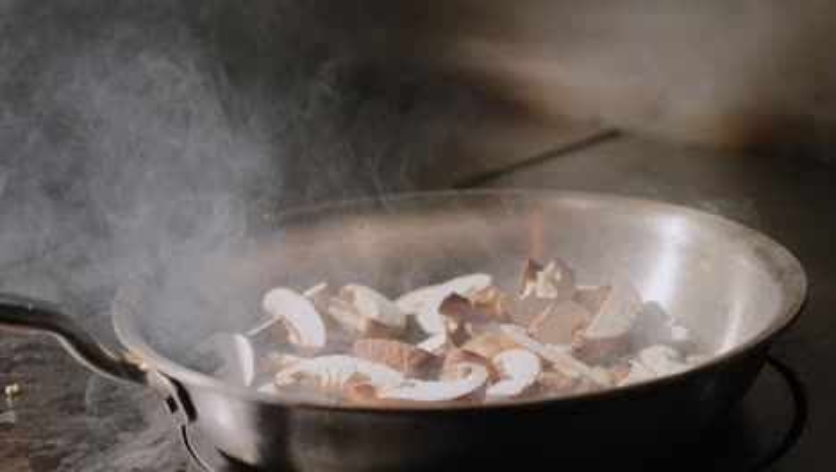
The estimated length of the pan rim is 25.7 centimetres.
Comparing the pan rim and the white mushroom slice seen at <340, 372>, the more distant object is the white mushroom slice.
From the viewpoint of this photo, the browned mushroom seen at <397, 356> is 62.9 centimetres away.
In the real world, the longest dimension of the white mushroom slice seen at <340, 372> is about 5.3 centimetres.
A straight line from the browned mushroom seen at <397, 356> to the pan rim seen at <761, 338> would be 16.2 centimetres long.
